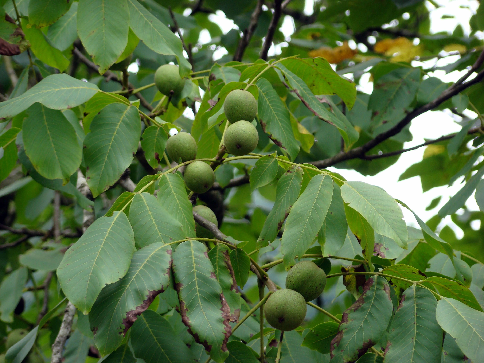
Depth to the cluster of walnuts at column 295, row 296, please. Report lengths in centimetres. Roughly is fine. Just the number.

60

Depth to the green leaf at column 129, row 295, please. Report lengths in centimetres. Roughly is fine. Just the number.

53

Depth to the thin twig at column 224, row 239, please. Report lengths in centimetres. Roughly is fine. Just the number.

67

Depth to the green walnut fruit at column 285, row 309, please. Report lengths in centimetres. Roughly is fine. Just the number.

59

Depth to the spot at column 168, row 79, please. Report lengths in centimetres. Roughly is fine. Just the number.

82

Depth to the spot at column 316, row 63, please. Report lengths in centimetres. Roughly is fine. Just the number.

75

